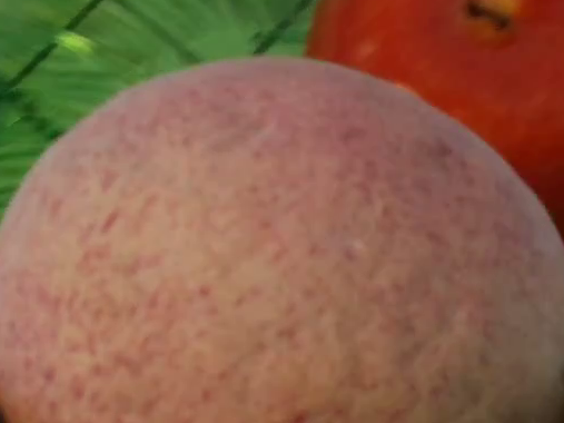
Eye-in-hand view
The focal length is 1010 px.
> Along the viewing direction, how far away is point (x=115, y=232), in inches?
I'd say 3.6 inches.
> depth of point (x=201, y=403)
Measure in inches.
The camera is 3.4 inches from point (x=201, y=403).
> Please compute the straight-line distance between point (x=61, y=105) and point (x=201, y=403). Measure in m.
Estimated: 0.203 meters.
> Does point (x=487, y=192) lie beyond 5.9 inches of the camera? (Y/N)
N
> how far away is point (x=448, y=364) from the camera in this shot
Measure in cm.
I'd say 9.0 centimeters.
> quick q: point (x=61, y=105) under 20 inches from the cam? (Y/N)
Y
